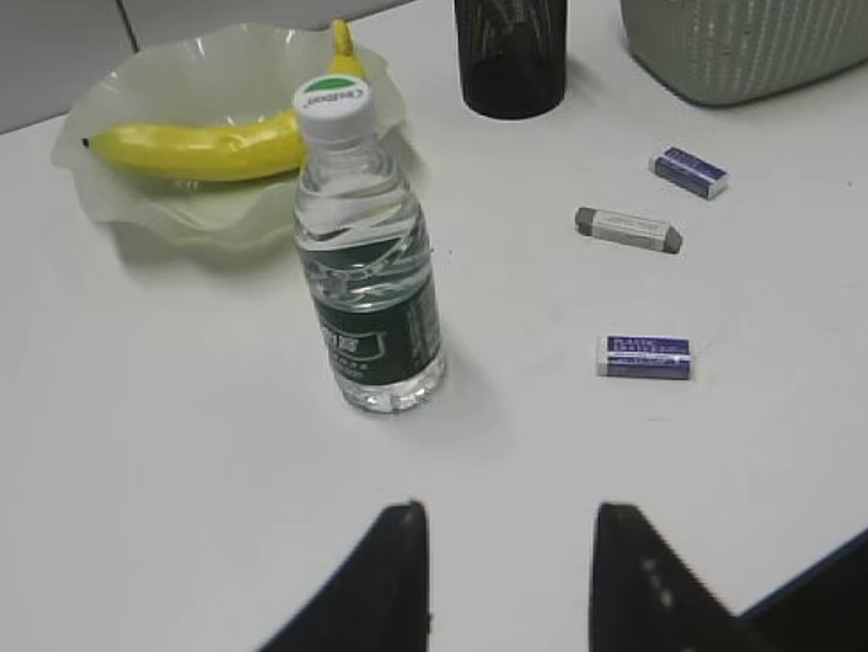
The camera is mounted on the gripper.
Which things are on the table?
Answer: A bowl, bananas, a water bottle, erasers, a black mesh holder and a grey-green basket
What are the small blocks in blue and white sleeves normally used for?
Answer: Rubbing out pencil marks
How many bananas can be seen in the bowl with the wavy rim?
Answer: Two
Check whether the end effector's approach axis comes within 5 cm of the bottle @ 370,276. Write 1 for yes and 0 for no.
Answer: 0
